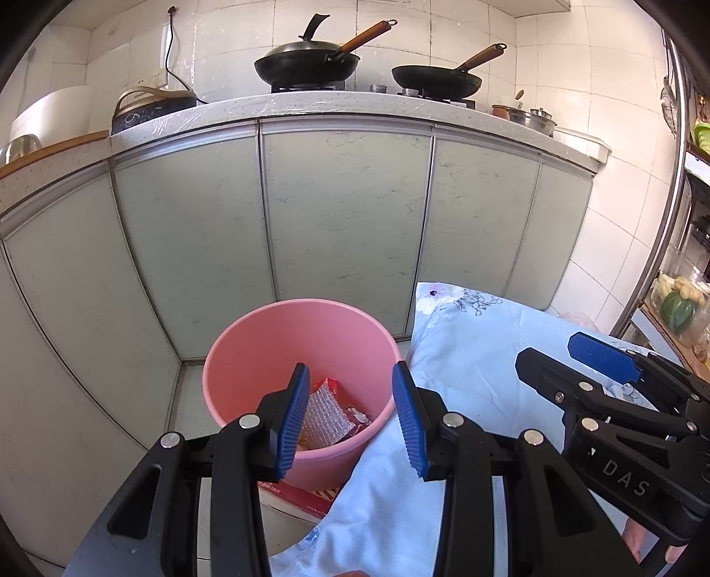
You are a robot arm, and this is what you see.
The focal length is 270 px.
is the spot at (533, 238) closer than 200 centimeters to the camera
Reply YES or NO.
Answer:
YES
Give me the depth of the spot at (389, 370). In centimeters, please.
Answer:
roughly 31.0 centimeters
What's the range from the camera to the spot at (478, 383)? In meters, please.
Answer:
roughly 0.280 meters
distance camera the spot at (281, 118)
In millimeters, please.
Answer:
roughly 458 millimeters
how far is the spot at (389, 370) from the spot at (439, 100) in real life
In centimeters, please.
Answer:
roughly 86.0 centimeters
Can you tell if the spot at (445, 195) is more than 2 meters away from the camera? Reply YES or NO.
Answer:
NO
